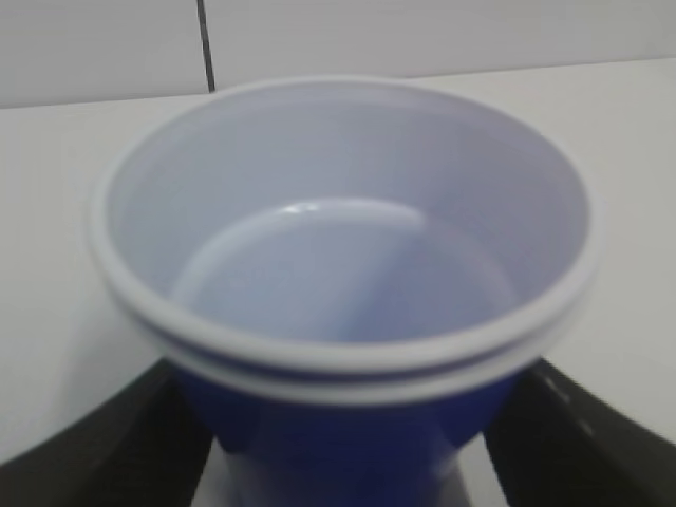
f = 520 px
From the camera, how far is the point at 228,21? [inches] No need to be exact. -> approximately 11 inches
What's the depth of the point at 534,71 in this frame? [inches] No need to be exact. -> approximately 14 inches
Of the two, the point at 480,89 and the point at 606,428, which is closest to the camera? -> the point at 606,428
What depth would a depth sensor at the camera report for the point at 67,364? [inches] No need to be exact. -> approximately 6 inches
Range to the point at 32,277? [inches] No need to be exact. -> approximately 7 inches
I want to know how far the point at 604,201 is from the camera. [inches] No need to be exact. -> approximately 9 inches
